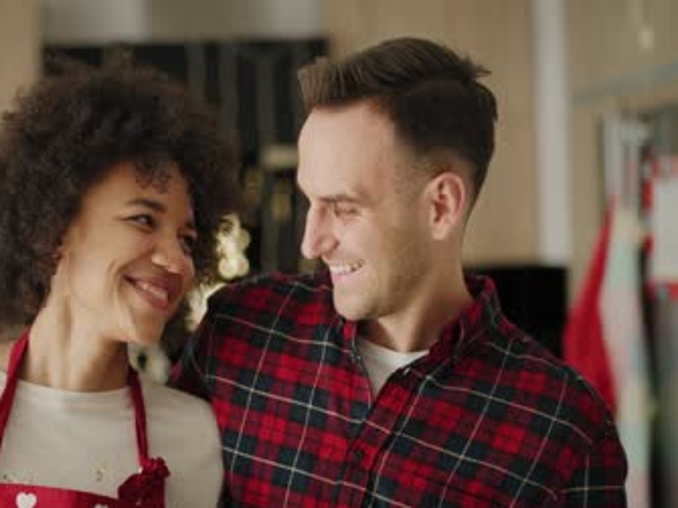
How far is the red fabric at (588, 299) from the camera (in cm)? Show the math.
Opposite edges: (608, 211), (613, 412)
Actual size ≈ 32.9 cm
Apparent size = √((613 - 608)² + (412 - 211)²) = 201 px
Focal length ≈ 2070 px
Depth = focal length · actual size / apparent size = 2070 · 32.9 / 201 = 338.8 cm
